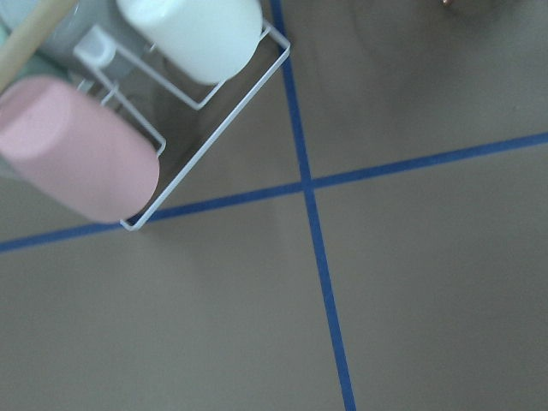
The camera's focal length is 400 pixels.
does the camera sit more than 70 centimeters from pixel (x=496, y=68)
No.
does the camera sit more than 20 centimeters from pixel (x=346, y=48)
Yes.
does the camera sit more than 30 centimeters from pixel (x=448, y=137)
Yes.
does the camera sit more than 60 centimeters from pixel (x=336, y=265)
No.
does the camera sit more than 78 centimeters from pixel (x=337, y=294)
No.
does the camera sit more than 10 centimeters from pixel (x=110, y=193)
Yes.
how far pixel (x=336, y=265) from pixel (x=363, y=137)
12.7 centimeters.
Looking at this photo, what's the depth of pixel (x=363, y=137)?
39.0 centimeters.
